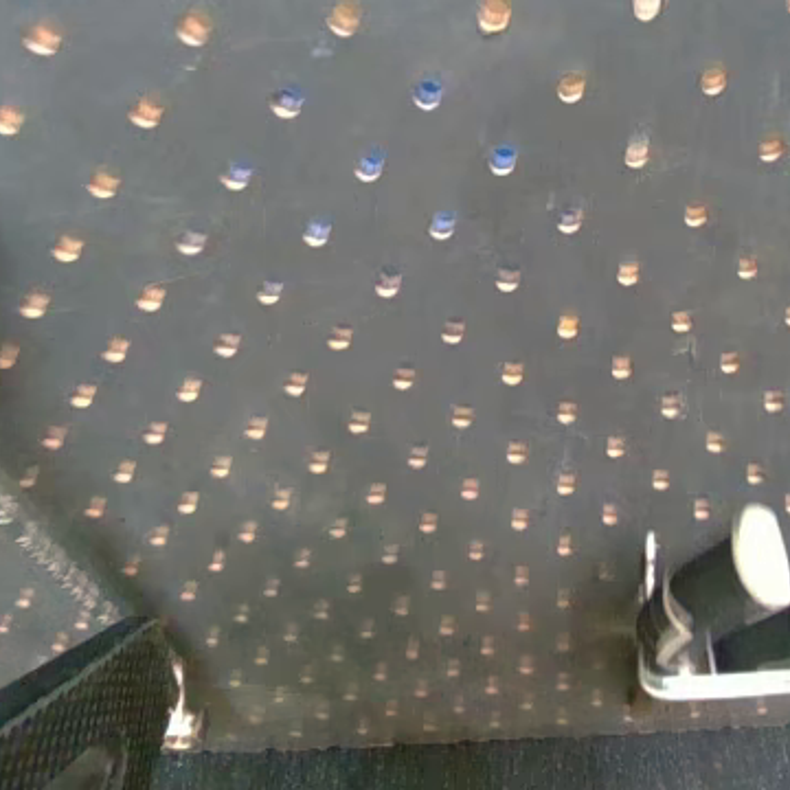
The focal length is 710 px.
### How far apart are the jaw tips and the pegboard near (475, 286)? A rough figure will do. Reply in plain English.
Straight-line range from the fingertips to the pegboard near (475, 286): 3 in.

